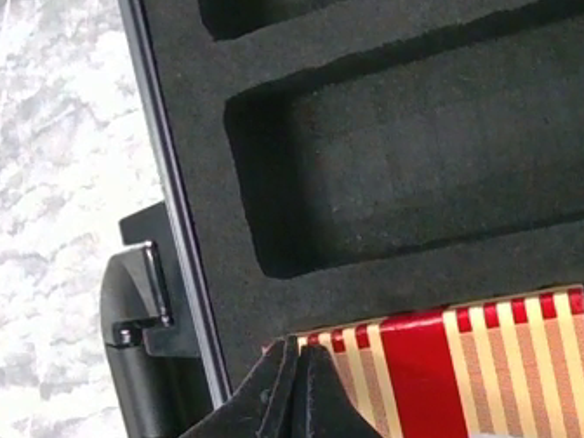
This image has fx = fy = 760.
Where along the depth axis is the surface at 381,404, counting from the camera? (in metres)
~0.147 m.
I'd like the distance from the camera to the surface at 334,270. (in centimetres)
~15.8 cm.
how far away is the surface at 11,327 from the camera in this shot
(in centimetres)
~25.7 cm.
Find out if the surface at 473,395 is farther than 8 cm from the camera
Yes.
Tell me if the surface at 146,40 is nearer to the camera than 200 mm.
Yes.
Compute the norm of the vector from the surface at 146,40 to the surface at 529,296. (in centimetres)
~9.7 cm.
